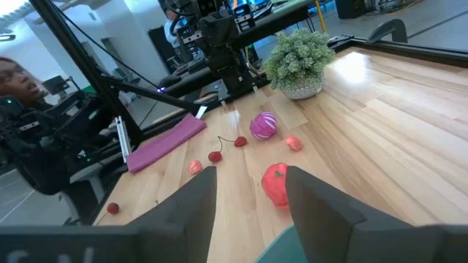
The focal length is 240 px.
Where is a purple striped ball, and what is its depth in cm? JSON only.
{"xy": [262, 123], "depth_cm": 44.5}
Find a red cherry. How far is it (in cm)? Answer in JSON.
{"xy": [215, 156], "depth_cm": 46.4}
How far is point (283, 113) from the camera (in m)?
0.521
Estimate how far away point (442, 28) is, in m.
2.315
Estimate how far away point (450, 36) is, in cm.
209.9
